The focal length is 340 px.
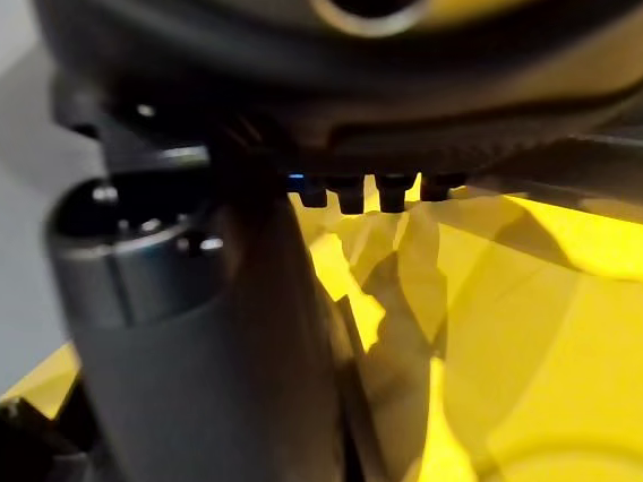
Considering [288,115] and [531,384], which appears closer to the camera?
[288,115]

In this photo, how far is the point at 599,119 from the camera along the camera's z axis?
0.067 metres

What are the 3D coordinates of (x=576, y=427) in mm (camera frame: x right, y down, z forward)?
(77, 56, 98)

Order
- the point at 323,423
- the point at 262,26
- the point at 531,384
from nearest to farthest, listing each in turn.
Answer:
the point at 262,26, the point at 323,423, the point at 531,384

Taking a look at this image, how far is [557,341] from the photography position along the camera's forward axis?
4.36 inches

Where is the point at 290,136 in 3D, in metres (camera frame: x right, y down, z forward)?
(-0.005, -0.018, 0.061)

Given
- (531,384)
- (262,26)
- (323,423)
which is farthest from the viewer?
(531,384)

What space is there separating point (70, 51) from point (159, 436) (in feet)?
0.192

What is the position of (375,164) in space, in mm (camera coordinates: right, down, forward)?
(12, -17, 75)

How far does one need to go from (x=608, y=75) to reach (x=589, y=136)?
100mm

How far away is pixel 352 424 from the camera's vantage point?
4.08 inches

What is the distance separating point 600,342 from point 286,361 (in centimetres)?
10.7

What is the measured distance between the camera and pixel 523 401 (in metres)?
0.107

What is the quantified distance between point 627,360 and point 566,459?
0.118ft

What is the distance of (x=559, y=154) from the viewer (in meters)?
0.139

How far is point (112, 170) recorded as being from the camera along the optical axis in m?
0.055

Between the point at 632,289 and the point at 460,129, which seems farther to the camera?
the point at 632,289

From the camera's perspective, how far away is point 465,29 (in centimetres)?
4.7

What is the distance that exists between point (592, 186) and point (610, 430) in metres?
0.089

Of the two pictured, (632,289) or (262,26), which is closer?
(262,26)

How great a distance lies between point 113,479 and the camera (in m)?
0.140

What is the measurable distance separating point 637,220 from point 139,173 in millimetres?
163

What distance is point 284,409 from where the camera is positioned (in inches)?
2.37
